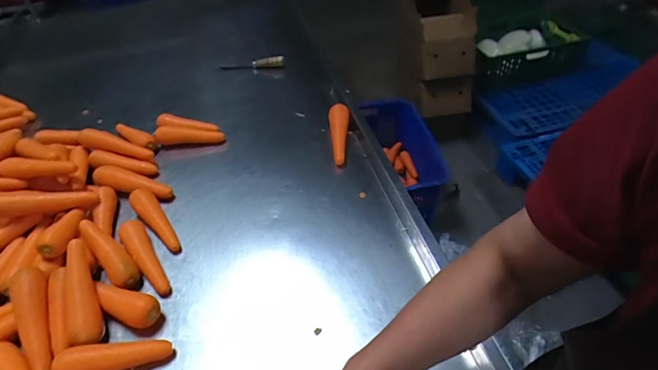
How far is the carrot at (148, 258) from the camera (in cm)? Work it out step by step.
Edge pixels: (129, 219), (163, 297)
True size ~ 14.6 cm
Apparent size = sqrt((163 - 129)**2 + (297 - 219)**2) = 85 px
Focal length ~ 390 px
Distance = focal length * true size / apparent size = 390 * 14.6 / 85 = 67.0 cm
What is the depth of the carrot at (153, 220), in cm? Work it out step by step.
Edge pixels: (134, 190), (181, 251)
True size ~ 14.6 cm
Apparent size = sqrt((181 - 134)**2 + (251 - 190)**2) = 77 px
Distance = focal length * true size / apparent size = 390 * 14.6 / 77 = 73.9 cm
